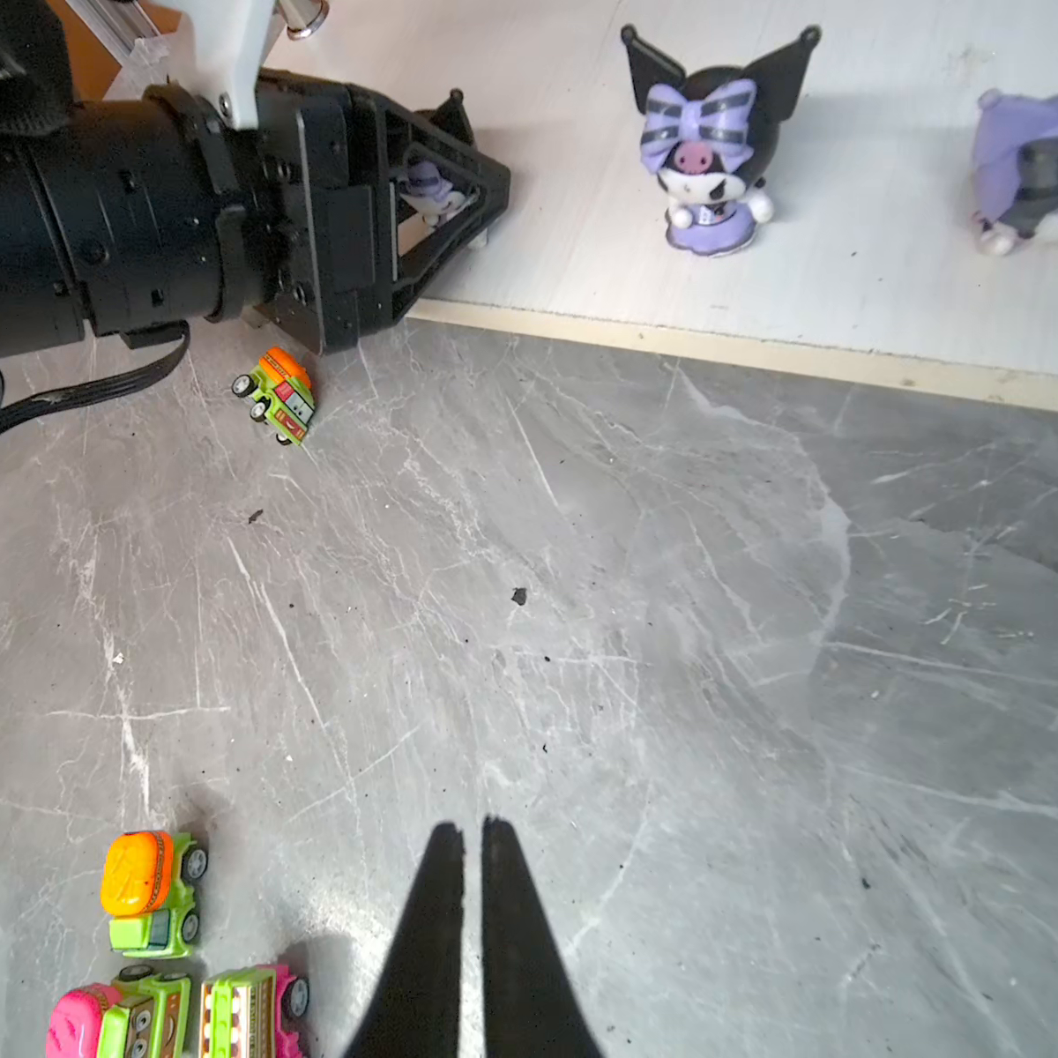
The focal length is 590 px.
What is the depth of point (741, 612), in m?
0.23
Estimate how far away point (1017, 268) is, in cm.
17.1
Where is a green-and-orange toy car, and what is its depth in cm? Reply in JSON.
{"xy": [156, 865], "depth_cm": 25.5}
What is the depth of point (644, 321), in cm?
21.2
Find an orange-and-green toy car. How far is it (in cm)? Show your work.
Pixel: (279, 383)
Endpoints: (254, 369), (309, 424)
Apparent size = √((309 - 254)² + (424 - 369)²) = 78 px
True size ≈ 4.4 cm
Distance from the camera = focal length · true size / apparent size = 590 · 4.4 / 78 = 33.3 cm
